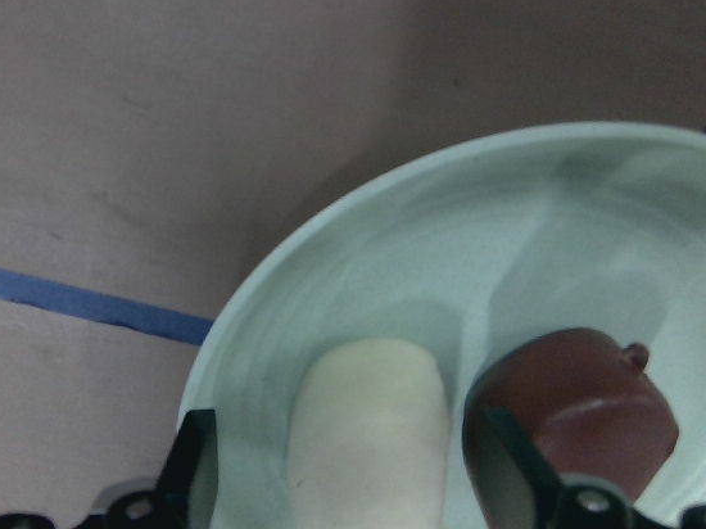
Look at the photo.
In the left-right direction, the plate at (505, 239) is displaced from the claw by 4.4 centimetres right.
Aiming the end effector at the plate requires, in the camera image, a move up.
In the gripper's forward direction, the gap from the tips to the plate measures 0.8 centimetres.
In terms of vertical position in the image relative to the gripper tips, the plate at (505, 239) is further up.
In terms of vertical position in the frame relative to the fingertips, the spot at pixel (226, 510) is further down.
